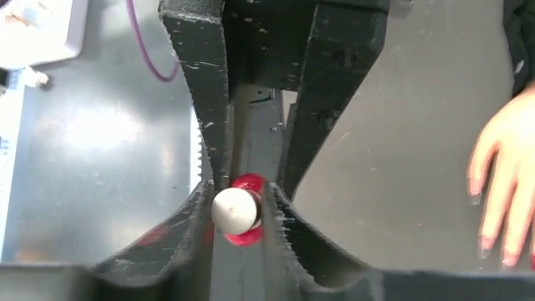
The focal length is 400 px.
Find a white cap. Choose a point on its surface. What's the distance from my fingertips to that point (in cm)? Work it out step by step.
Where the fingertips would meet: pixel (238, 189), depth ≈ 14.9 cm
White cap: pixel (233, 203), depth ≈ 13.6 cm
Forward = object depth − fingertip depth = 13.6 − 14.9 = -1.3 cm
Right of the fingertips ≈ -0.1 cm
Down from the fingertips ≈ 0.3 cm
Straight-line distance = √(forward² + right² + down²) = √((-1.3)² + (-0.1)² + 0.3²) = 1.3 cm
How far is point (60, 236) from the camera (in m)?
0.58
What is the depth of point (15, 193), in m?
0.64
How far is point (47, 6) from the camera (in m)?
0.65
